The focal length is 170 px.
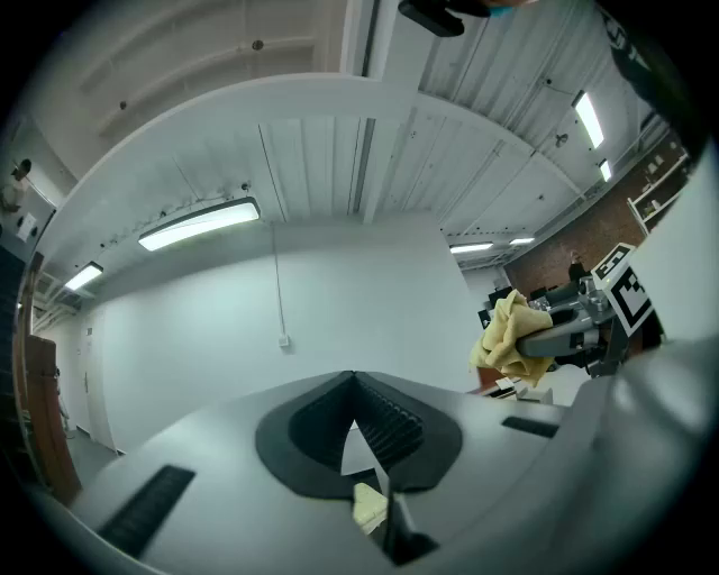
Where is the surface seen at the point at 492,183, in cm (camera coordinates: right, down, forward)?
(200.1, -151.2, 183.7)

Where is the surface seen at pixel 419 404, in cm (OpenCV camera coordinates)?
(2.9, 5.4, 6.5)

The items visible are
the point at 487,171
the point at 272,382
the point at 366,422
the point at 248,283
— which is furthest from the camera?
the point at 487,171

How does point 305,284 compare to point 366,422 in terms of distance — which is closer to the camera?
point 366,422

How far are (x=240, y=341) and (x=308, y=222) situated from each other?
1.404m

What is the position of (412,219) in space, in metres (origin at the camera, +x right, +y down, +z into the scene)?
(0.749, -0.881, 2.059)

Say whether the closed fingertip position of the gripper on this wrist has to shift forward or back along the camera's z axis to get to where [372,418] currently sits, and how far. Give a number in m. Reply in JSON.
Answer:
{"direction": "back", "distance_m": 0.028}

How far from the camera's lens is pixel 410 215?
82.17 inches

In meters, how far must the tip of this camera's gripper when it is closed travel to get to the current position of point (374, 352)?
1.390

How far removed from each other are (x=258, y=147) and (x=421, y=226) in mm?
1933

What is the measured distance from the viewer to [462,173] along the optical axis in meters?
1.655

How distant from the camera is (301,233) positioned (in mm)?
1753

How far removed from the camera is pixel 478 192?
199.4 centimetres

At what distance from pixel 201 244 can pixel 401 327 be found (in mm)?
2407

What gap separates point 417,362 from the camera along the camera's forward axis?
140.0 cm

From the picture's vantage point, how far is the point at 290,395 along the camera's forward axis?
2.87 inches

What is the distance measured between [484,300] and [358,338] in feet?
17.422

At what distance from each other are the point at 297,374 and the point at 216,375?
0.753 meters

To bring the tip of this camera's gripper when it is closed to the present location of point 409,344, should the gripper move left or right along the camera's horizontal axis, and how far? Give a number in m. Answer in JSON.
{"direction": "right", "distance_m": 0.483}

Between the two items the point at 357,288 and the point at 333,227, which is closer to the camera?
the point at 357,288

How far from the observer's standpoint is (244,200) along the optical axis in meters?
1.013

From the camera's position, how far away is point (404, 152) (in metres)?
1.345

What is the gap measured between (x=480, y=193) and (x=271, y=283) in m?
3.062

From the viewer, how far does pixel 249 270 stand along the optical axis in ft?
5.013

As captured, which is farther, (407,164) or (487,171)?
(487,171)

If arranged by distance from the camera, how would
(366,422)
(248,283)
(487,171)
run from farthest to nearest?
(487,171) > (248,283) > (366,422)

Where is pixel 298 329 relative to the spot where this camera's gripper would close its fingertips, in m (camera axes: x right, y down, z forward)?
(-0.496, 0.312, 1.277)
